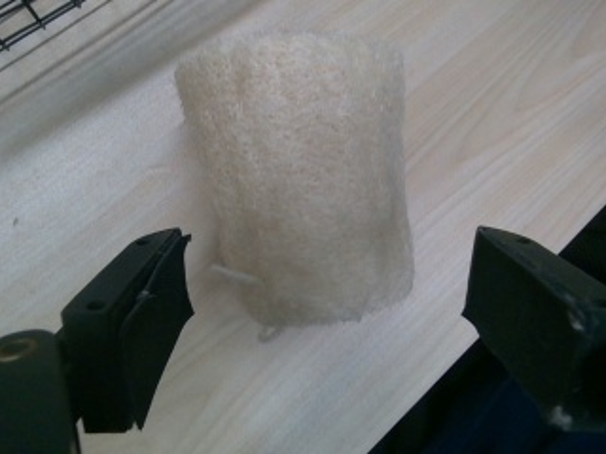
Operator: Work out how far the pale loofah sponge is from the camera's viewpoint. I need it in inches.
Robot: approx. 3.7 inches
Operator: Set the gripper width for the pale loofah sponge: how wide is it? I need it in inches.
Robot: approx. 2.1 inches
